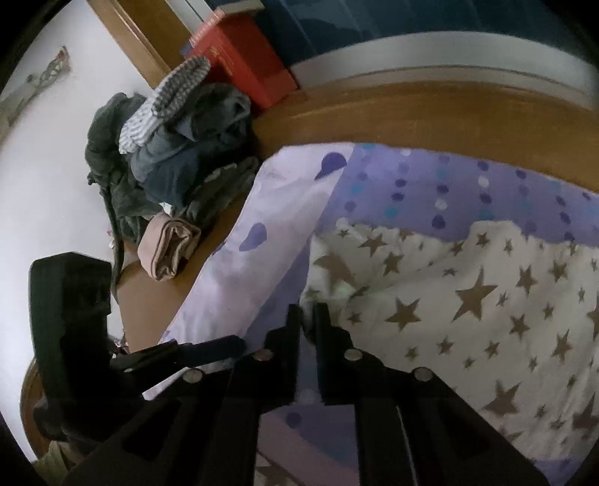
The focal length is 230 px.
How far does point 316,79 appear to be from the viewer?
0.326m

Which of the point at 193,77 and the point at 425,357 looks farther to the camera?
the point at 193,77

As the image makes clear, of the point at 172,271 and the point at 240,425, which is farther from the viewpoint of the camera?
the point at 172,271

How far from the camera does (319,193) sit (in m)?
0.237

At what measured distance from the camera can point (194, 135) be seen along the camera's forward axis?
0.840 ft

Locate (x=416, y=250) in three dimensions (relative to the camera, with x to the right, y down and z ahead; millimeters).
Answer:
(81, 0, 153)

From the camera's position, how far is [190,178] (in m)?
0.281

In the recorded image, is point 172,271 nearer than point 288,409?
No

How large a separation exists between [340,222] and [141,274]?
433mm

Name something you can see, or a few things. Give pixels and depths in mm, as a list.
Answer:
- folded beige cloth (167, 246): 299 mm
- red box (243, 64): 254 mm

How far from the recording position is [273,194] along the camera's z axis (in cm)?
28.0

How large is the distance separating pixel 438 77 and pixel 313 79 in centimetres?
24.8

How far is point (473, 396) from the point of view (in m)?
0.080

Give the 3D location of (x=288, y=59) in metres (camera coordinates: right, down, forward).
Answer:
(-0.027, -0.345, 0.311)

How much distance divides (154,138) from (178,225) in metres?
0.133

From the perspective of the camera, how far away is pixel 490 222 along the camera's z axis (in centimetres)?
13.4

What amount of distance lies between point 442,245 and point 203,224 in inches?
12.85

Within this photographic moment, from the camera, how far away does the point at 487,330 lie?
3.78 inches
